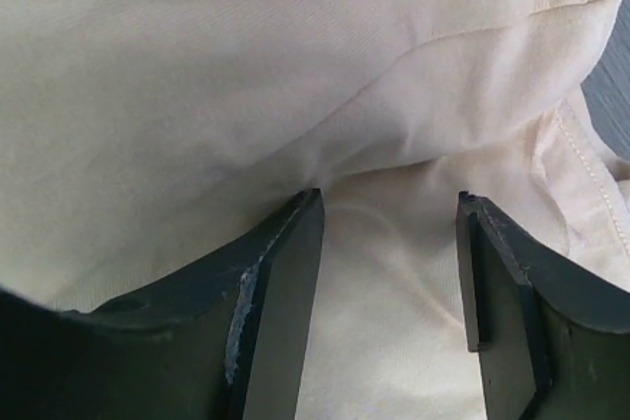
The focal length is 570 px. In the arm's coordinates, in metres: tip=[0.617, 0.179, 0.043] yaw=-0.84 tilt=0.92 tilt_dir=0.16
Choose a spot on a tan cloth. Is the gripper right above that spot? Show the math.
Tan cloth: at (217, 6)
Going straight down, the gripper lands at: (370, 204)
Offset right in the picture ~ -0.042 m
Offset up in the picture ~ 0.051 m
Picture right, in the arm's axes = (cos(yaw), sin(yaw)) = (cos(-0.84), sin(-0.84)) = (0.667, -0.745)
Picture up, in the arm's axes = (-sin(yaw), cos(yaw)) = (0.745, 0.667)
Move = offset right * picture right + offset up * picture up = -0.042 * (0.667, -0.745) + 0.051 * (0.745, 0.667) = (0.010, 0.065) m
Goal = tip + move = (0.617, 0.179) + (0.010, 0.065) = (0.627, 0.244) m
Length of the move = sqrt(0.010**2 + 0.065**2) = 0.066 m
Lined up (within 0.02 m)? 0.066 >= 0.02, so no
